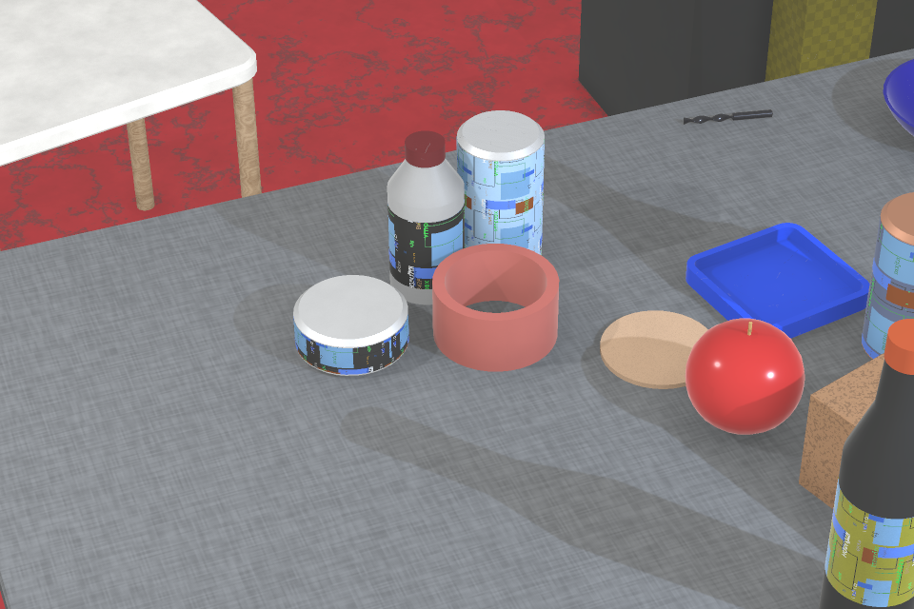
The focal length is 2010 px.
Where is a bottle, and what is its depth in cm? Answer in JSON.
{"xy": [423, 215], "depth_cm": 149.1}
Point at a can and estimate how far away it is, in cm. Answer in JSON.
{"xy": [351, 325], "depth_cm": 146.7}
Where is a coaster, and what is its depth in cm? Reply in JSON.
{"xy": [650, 347], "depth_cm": 149.4}
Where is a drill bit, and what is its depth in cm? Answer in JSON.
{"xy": [733, 116], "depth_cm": 174.0}
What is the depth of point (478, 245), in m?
1.521
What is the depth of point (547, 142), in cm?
171.9
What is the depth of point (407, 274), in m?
1.530
